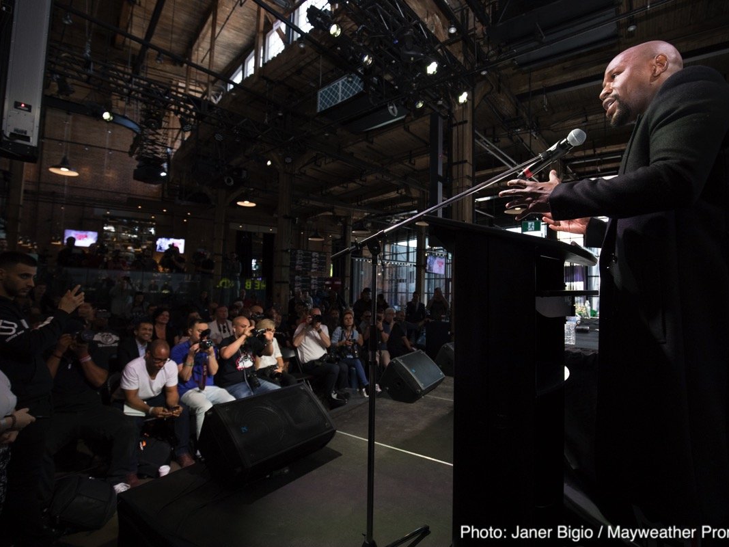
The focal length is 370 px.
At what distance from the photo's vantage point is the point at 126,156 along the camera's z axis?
15544 millimetres

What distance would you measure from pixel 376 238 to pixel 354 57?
5.75 metres

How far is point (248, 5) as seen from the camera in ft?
31.4

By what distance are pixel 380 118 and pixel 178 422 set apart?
6145mm

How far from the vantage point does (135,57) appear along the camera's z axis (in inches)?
441

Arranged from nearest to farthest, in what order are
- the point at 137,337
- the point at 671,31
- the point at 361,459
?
the point at 361,459 < the point at 137,337 < the point at 671,31

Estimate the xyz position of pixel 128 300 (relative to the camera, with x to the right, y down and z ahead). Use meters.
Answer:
(-5.07, 0.58, 8.18)

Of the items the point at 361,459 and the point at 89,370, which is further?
the point at 89,370

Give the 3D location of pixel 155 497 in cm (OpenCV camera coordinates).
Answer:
(-98, 105, 178)

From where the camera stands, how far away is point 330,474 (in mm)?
2023

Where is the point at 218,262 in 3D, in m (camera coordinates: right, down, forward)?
(-5.66, -0.43, 14.66)

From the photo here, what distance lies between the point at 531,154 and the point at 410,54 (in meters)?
6.09

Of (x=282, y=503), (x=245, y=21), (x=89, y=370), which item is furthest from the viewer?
(x=245, y=21)

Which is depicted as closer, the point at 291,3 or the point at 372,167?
the point at 291,3

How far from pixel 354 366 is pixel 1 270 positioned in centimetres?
455

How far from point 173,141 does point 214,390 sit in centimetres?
1231

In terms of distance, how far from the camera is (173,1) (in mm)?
9546

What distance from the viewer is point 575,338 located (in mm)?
4319

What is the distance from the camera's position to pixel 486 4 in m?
5.66

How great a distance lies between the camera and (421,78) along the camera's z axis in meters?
6.47

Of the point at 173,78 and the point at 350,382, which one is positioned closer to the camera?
the point at 350,382

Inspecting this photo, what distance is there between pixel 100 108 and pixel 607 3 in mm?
9516

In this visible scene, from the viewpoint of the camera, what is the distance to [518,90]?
767 centimetres
